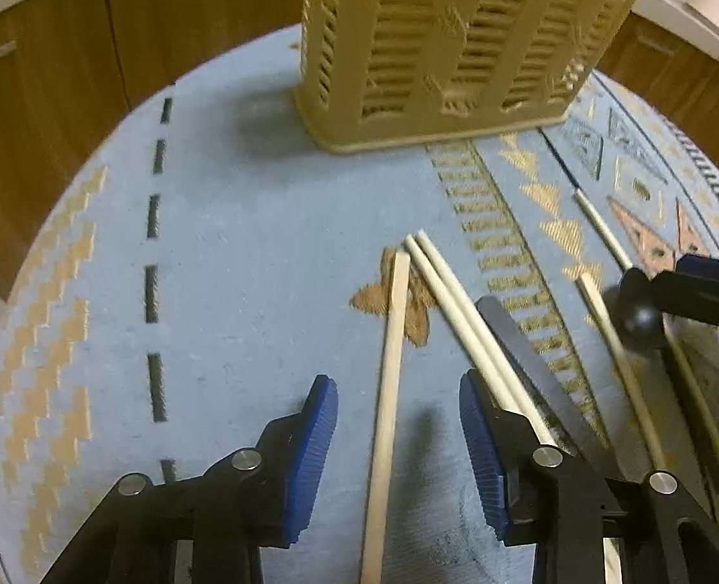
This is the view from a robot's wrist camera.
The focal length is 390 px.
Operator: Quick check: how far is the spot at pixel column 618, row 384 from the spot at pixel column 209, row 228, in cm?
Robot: 19.8 cm
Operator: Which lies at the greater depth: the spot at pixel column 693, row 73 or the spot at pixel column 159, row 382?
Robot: The spot at pixel column 693, row 73, I'd say.
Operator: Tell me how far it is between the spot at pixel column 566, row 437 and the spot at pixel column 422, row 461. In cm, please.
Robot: Close to 6.2 cm.
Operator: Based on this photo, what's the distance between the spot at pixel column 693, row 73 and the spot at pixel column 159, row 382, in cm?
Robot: It's about 99.0 cm.
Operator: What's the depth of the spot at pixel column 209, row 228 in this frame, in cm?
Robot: It's about 16.4 cm away.
